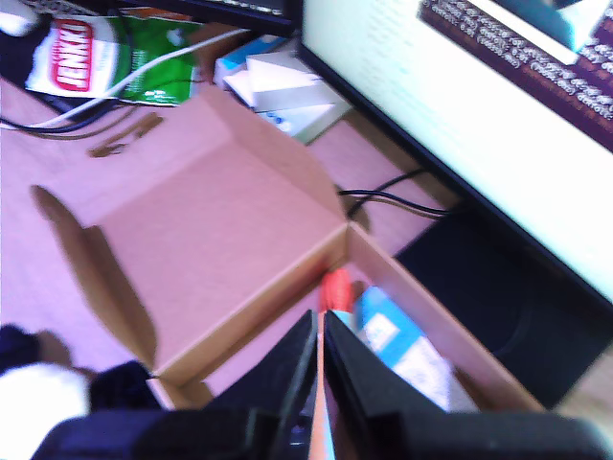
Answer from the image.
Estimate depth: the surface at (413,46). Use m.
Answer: 0.296 metres.
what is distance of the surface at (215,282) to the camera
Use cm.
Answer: 35.8 centimetres.
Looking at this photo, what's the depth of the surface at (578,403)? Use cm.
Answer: 37.0 centimetres.
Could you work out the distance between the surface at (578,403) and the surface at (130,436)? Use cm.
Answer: 42.0 centimetres.
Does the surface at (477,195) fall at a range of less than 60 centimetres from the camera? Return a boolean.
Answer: True
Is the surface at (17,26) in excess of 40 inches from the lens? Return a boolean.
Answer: False
